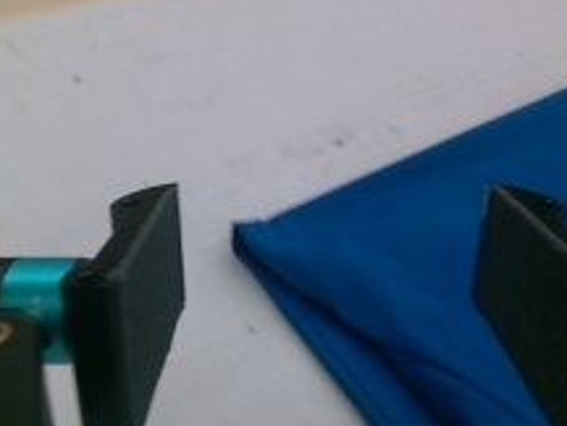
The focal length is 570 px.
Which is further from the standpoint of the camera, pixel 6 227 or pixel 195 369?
pixel 6 227

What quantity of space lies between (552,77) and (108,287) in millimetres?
335

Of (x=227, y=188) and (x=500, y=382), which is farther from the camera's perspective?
(x=227, y=188)

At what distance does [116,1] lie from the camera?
389 mm

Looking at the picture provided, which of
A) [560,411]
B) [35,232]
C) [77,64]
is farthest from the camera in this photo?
[77,64]

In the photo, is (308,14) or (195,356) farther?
(308,14)

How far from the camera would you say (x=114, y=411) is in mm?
78

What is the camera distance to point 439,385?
182mm

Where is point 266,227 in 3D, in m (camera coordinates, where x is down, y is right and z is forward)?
(0.006, -0.007, 0.231)

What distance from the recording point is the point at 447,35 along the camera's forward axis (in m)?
0.370

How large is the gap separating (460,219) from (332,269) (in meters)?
0.067

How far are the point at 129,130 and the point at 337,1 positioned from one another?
195mm

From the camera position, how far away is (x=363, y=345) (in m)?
0.197

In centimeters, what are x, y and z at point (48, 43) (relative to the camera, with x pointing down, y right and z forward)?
(-10.3, -14.2, 34.5)

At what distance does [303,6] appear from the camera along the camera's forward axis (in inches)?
15.48

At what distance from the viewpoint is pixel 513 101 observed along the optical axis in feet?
1.048

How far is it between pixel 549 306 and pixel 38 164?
23.8 centimetres

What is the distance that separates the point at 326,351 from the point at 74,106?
0.628ft

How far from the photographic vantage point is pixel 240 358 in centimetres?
19.6

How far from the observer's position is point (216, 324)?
0.205 m

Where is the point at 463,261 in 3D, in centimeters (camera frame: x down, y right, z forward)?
(1.9, 7.1, 22.7)

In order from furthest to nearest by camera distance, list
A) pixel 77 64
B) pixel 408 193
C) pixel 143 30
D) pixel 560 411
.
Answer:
1. pixel 143 30
2. pixel 77 64
3. pixel 408 193
4. pixel 560 411

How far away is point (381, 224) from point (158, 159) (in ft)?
0.358
